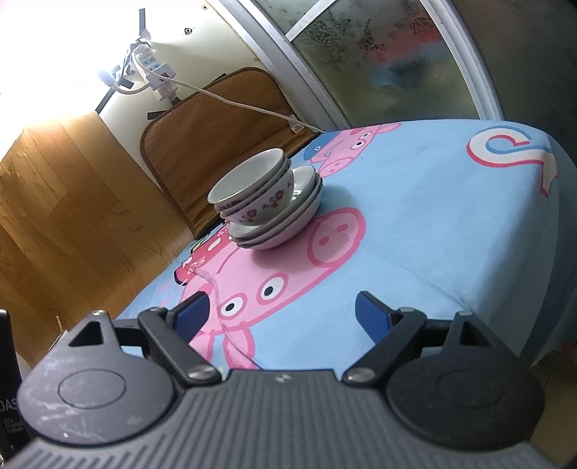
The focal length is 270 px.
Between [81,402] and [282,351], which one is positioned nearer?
[81,402]

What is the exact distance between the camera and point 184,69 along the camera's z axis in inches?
21.40

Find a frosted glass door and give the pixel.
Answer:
[379,54]

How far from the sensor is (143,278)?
1.953 feet

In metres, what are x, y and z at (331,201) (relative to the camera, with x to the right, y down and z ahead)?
(0.052, -0.032, 0.274)

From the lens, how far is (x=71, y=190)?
0.49 meters

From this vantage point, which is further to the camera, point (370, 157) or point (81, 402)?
point (370, 157)

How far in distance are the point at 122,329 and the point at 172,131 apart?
568 millimetres

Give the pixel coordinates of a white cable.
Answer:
(234, 104)

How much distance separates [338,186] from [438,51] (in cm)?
28.8

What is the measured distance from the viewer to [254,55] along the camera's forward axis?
23.48 inches

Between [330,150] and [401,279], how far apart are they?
303 mm

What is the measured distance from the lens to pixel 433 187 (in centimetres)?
19.2

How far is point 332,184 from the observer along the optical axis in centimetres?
30.2

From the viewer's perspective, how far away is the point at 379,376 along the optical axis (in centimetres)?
5.5

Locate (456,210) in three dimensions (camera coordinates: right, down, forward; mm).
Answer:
(123, -15, 161)

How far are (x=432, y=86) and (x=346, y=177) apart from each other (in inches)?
10.65

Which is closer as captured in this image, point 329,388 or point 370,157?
point 329,388

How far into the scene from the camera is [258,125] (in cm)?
61.8
